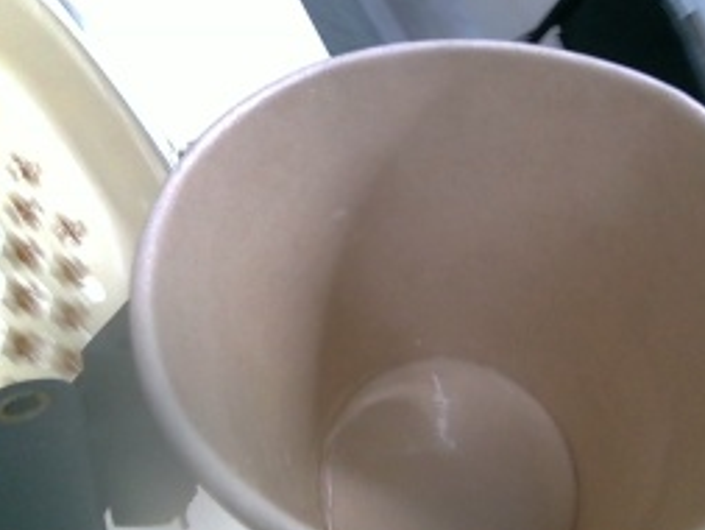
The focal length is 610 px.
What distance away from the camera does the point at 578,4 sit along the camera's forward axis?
786mm

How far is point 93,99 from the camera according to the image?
0.503ft

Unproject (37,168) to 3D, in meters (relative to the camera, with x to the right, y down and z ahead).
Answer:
(-0.079, -0.024, 0.156)

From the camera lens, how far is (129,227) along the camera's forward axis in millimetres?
162

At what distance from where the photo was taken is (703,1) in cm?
110.7

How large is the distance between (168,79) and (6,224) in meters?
0.192

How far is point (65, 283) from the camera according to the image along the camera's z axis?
15.3 cm

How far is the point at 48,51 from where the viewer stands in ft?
0.495

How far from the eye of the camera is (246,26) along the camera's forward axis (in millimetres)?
368

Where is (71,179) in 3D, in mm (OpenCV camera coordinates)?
(-73, -22, 160)

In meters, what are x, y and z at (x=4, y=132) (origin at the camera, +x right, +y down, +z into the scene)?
(-0.087, -0.033, 0.154)

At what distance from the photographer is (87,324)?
0.153m

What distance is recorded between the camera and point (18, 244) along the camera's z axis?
5.85 inches
